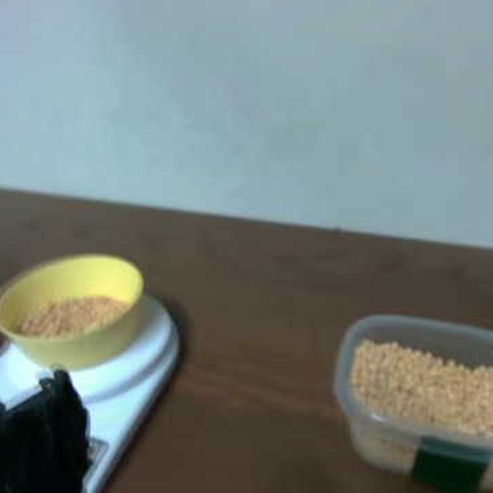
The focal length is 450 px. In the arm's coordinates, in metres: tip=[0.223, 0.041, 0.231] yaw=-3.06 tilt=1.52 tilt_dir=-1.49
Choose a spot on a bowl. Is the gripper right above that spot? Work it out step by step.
Bowl: at (67, 304)
Spot straight below the gripper: below the picture
Gap right in the picture ≈ -0.200 m
Gap up in the picture ≈ 0.270 m
Picture right, in the arm's axes = (cos(yaw), sin(yaw)) = (cos(-3.06), sin(-3.06)) = (-0.997, -0.082)
Picture up, in the arm's axes = (-sin(yaw), cos(yaw)) = (0.082, -0.997)
Move = gap right · picture right + gap up · picture up = -0.200 · (-0.997, -0.082) + 0.270 · (0.082, -0.997) = (0.222, -0.253) m
New position = tip + move = (0.223, 0.041) + (0.222, -0.253) = (0.445, -0.212) m
Distance to move = √(0.222² + (-0.253)²) = 0.337 m
Lined up (within 0.02 m)? 0.337 ≥ 0.02, so no
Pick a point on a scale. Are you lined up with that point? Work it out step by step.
Scale: at (128, 377)
Spot straight below the gripper: below the picture
Gap right in the picture ≈ -0.124 m
Gap up in the picture ≈ 0.203 m
Picture right, in the arm's axes = (cos(yaw), sin(yaw)) = (cos(-3.06), sin(-3.06)) = (-0.997, -0.082)
Picture up, in the arm's axes = (-sin(yaw), cos(yaw)) = (0.082, -0.997)
Move = gap right · picture right + gap up · picture up = -0.124 · (-0.997, -0.082) + 0.203 · (0.082, -0.997) = (0.140, -0.192) m
New position = tip + move = (0.223, 0.041) + (0.140, -0.192) = (0.363, -0.151) m
Distance to move = √(0.140² + (-0.192)²) = 0.238 m
Lined up (within 0.02 m)? 0.238 ≥ 0.02, so no
